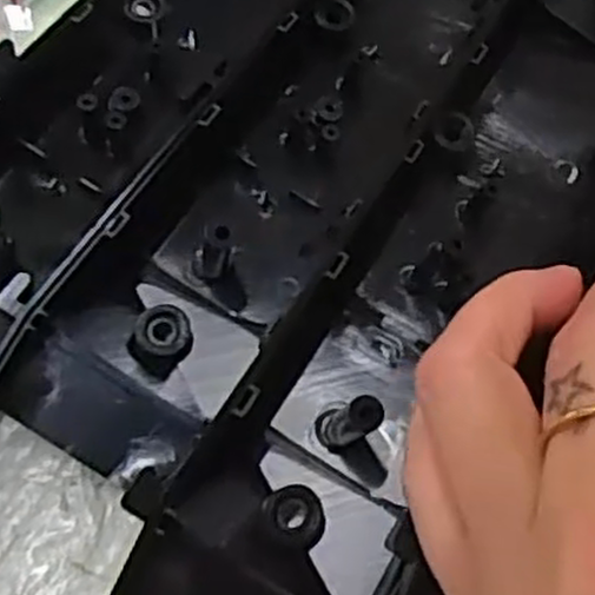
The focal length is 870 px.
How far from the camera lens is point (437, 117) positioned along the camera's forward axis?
0.231 m

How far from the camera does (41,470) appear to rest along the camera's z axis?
0.216 m

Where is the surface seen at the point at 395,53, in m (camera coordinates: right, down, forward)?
(0.029, -0.074, 0.256)

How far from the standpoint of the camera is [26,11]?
0.273 meters

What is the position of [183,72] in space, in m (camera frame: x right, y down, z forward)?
(-0.034, -0.068, 0.263)

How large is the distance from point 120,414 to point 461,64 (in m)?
0.136

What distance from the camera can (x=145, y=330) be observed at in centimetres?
22.0

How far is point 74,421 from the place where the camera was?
21.0 cm

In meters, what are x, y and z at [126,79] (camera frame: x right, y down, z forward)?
(-0.050, -0.064, 0.260)

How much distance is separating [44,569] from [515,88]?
17.2 centimetres

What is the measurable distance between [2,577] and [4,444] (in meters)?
0.029

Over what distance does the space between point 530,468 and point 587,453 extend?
0.038 feet

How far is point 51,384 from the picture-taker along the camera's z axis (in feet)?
0.694

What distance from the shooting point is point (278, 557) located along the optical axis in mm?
195

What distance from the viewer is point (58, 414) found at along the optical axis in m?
0.210

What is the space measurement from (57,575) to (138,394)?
0.135ft

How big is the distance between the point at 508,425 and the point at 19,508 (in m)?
0.119

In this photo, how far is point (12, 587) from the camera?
0.207 metres
